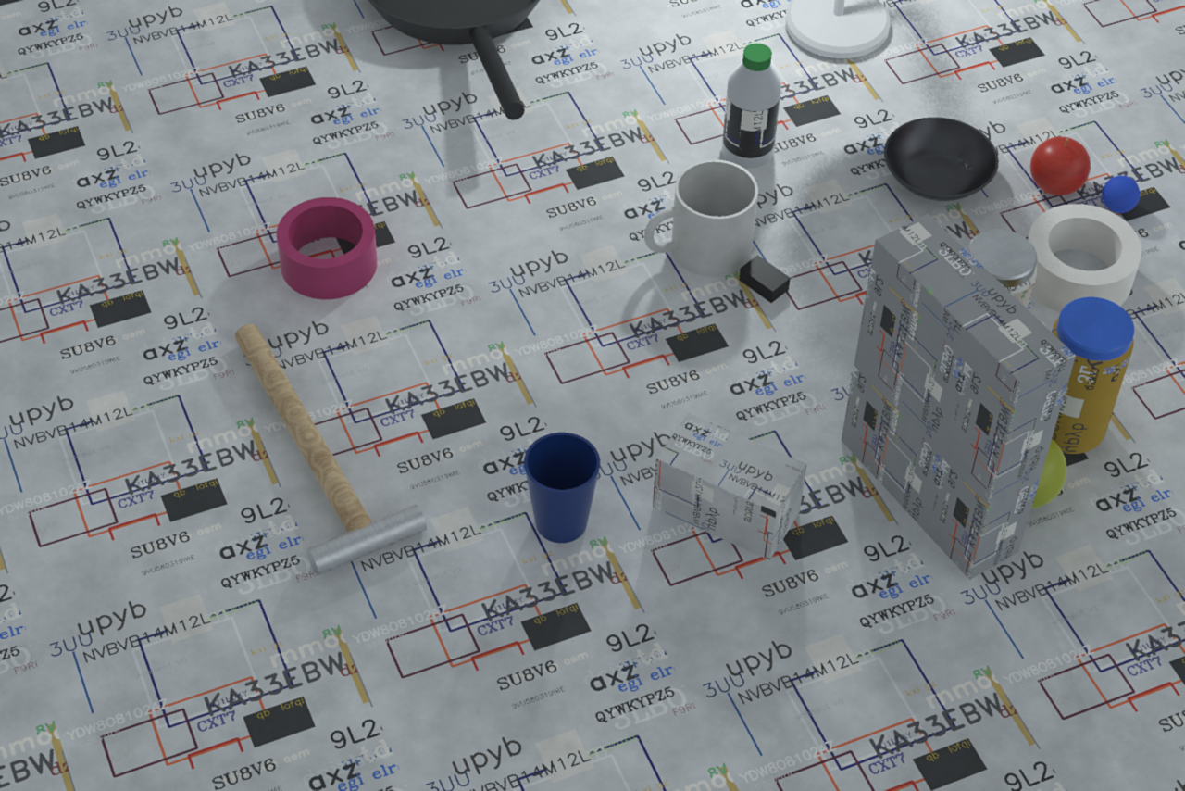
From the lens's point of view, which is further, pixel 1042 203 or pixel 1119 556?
pixel 1042 203

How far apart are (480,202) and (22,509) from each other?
589 millimetres

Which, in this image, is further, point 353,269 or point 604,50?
point 604,50

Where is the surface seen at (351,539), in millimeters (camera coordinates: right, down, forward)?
(-222, 133, 2002)

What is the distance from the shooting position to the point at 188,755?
1884 millimetres

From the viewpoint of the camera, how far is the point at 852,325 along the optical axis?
221.8 cm

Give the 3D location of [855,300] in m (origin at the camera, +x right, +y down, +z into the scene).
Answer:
(0.271, -0.098, 2.240)

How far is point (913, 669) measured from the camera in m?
1.955

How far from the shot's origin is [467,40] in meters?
2.469

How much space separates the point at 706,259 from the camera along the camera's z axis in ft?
7.342

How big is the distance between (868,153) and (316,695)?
887 mm

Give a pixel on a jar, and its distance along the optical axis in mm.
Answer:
(1092, 370), 2012 mm

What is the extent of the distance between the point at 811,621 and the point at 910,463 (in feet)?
0.575

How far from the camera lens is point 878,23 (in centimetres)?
249.0

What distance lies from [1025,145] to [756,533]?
0.644 meters

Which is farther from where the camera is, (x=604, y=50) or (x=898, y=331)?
(x=604, y=50)

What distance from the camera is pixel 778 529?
6.579 feet

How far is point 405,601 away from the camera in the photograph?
6.532 feet
